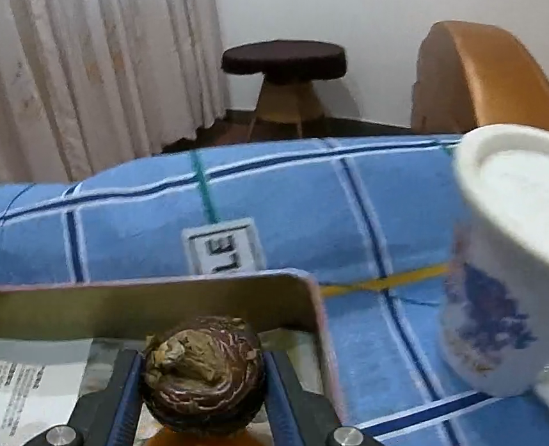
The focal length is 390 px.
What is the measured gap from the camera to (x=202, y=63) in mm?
2085

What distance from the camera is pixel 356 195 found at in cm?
21.4

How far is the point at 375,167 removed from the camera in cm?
22.2

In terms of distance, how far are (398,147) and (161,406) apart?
199 mm

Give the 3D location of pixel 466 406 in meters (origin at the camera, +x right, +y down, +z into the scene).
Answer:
(0.095, 0.082, 0.156)

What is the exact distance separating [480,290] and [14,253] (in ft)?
0.76

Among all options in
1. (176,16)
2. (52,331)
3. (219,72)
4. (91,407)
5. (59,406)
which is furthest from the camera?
(219,72)

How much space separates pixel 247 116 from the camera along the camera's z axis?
242.0 cm

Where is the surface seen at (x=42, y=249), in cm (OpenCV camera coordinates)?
(-12.7, 1.3, 19.0)

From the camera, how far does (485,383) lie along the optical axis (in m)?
0.15

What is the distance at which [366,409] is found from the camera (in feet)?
0.52

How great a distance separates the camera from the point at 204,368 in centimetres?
10.1

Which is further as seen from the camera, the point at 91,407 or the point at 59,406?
the point at 59,406

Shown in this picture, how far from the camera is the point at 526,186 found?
0.13 metres

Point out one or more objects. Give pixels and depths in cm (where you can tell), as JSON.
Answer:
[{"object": "dark wrinkled fruit", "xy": [203, 386], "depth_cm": 9.9}, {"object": "white printed mug", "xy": [547, 280]}]

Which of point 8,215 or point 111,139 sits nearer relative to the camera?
point 8,215

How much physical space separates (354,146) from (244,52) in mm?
1738

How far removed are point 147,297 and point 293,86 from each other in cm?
178.9
